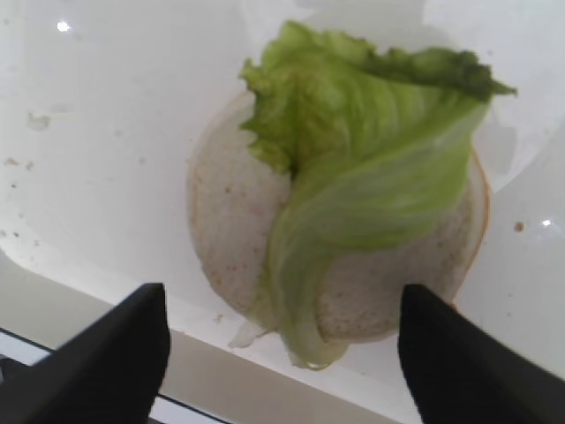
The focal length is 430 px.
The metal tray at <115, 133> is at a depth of 5.8 inches.
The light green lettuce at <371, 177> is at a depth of 4.0 inches.
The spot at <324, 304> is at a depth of 5.8 inches.
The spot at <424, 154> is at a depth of 3.8 inches.
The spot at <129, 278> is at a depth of 7.0 inches.
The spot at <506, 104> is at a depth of 4.8 inches.
